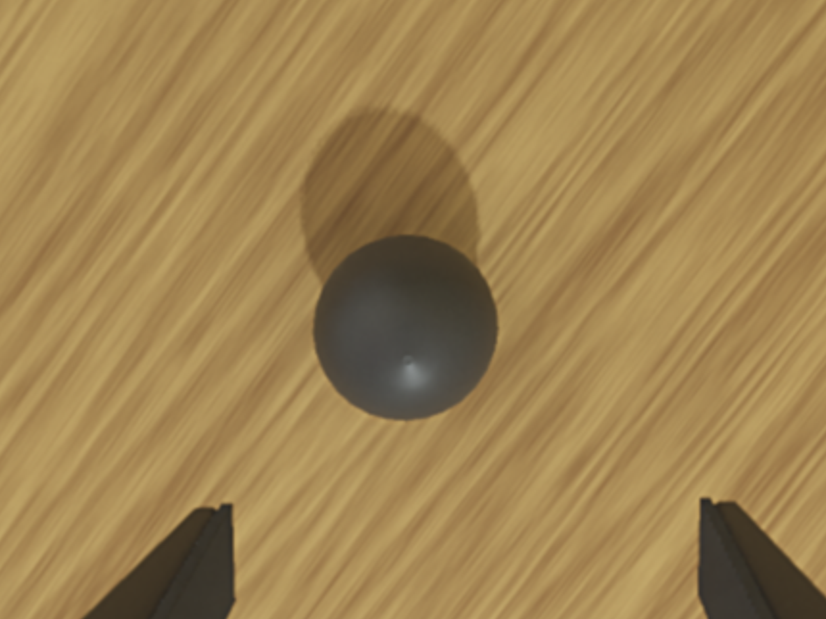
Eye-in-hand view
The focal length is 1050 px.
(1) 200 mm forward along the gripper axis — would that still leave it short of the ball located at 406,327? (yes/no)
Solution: No
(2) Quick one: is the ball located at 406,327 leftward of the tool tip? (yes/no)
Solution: Yes
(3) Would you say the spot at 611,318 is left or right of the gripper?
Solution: Right
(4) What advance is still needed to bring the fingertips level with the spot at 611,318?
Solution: 129 mm
